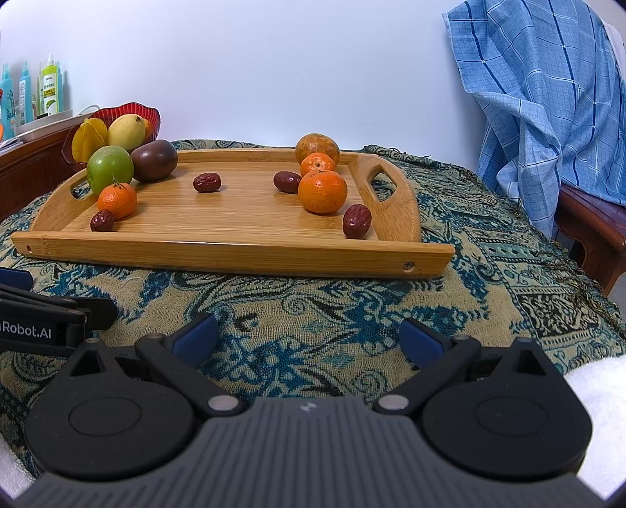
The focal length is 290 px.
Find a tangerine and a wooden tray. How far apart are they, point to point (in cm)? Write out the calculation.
Tangerine: at (322, 191), depth: about 23.1 cm
Wooden tray: at (246, 226), depth: about 22.3 cm
Gap in the image plane: about 6.6 cm
Depth gap = 23.1 - 22.3 = 0.8 cm
Total distance = sqrt(gap in the image plane^2 + depth gap^2) = sqrt(6.6^2 + 0.8^2) = 6.6 cm
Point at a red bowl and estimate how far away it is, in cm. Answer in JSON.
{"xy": [155, 118], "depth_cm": 48.0}
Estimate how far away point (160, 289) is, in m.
0.170
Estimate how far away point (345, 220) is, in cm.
20.8
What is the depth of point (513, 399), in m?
0.048
